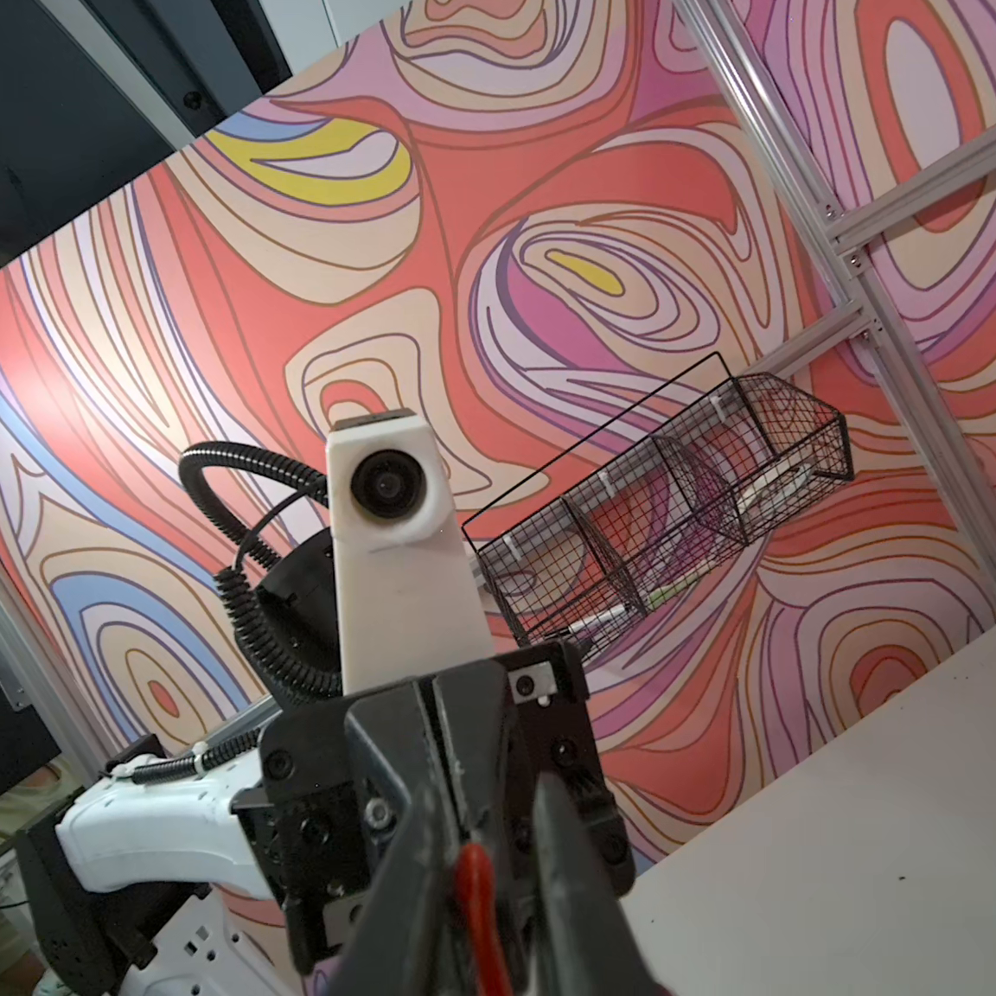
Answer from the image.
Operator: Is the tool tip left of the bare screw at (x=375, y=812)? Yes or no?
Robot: No
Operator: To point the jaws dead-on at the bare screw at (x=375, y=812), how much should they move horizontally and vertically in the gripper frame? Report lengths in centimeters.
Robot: 3.0 cm left / 4.6 cm down
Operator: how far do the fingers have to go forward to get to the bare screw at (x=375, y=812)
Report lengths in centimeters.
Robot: 3.2 cm
